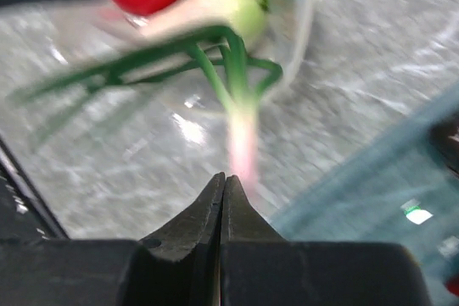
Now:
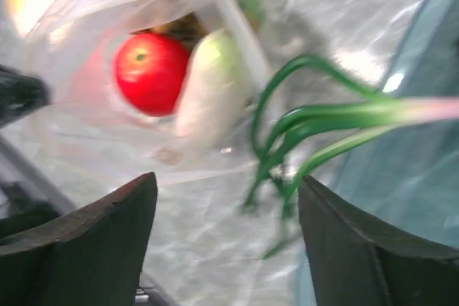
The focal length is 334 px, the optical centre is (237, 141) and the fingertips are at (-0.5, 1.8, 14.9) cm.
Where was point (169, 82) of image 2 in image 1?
out of view
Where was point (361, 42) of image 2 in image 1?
[361, 73]
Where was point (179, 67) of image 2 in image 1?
out of view
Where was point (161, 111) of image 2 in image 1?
[133, 8]
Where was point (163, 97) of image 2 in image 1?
out of view
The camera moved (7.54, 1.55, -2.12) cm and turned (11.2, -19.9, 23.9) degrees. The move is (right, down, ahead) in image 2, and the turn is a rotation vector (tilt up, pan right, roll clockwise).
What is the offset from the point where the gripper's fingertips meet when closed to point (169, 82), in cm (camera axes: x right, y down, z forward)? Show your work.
Same point in image 1: out of view, so can't triangulate
Estimated depth ≈ 30.5 cm
Right of the camera = (x - centre x) · depth / focal length = (169 - 237) · 30.5 / 334 = -6.2 cm
Down from the camera = (y - centre y) · depth / focal length = (82 - 141) · 30.5 / 334 = -5.4 cm
From the fingertips = (right, down, depth) - fingertips = (-6.2, -5.4, 30.5) - (-0.5, 1.8, 14.9) = (-5.7, -7.2, 15.6) cm
Between the fingers? no
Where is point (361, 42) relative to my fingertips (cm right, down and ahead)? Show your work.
Same point in image 1: (361, 73)
Lens distortion: small
Corrected for the turn = (361, 73) rotated by (-11.2, 19.9, -23.9) degrees = (473, 54)
Shift in x = 473 - 361 = 112 px
Pixels from centre = 473 - 237 = 236 px
Depth = (focal length · move right - pixels from centre · move ahead) / shift = (334 · 7.54 - 236 · (-2.12)) / 112 = (2518.36 - (-500.32)) / 112 = 3018.68 / 112 = 27.0 cm
Right of the camera = (x - centre x) · depth / focal length = (361 - 237) · 27.0 / 334 = 10.0 cm
Down from the camera = (y - centre y) · depth / focal length = (42 - 141) · 27.0 / 334 = -8.0 cm
From the fingertips = (right, down, depth) - fingertips = (10.0, -8.0, 27.0) - (-0.5, 1.8, 14.9) = (10.5, -9.8, 12.1) cm
Between the fingers? no
